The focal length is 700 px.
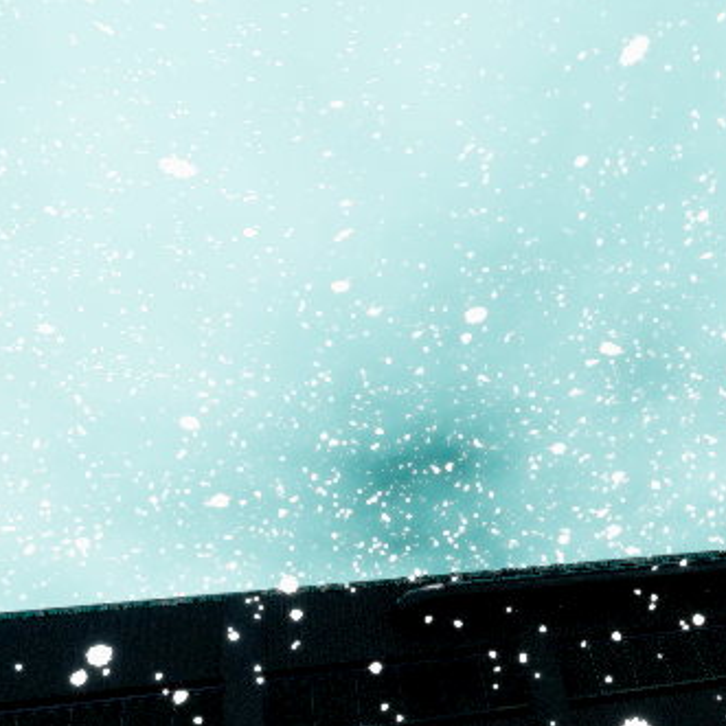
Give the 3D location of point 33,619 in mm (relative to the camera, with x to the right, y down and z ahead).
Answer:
(-8366, 6806, 19177)

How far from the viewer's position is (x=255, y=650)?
18540 millimetres

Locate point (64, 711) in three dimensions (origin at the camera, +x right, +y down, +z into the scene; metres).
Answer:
(-7.12, 8.59, 17.60)

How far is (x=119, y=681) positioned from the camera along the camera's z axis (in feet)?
59.3

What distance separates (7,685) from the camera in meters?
17.9

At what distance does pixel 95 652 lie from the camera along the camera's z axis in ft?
14.5

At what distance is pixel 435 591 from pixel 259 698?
5.24 metres

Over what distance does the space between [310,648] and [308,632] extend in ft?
1.48

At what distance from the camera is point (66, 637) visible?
743 inches

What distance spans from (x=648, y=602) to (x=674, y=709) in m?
3.35

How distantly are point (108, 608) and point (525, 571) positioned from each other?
11.7 m

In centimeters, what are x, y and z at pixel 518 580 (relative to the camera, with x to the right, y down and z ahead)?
(452, 631, 1920)

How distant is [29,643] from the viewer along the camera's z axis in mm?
18703

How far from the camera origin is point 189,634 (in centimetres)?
1900

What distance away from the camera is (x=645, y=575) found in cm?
1947

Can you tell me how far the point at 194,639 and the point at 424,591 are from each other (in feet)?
20.4

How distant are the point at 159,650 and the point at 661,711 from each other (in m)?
13.8

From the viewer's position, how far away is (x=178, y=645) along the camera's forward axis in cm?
1878
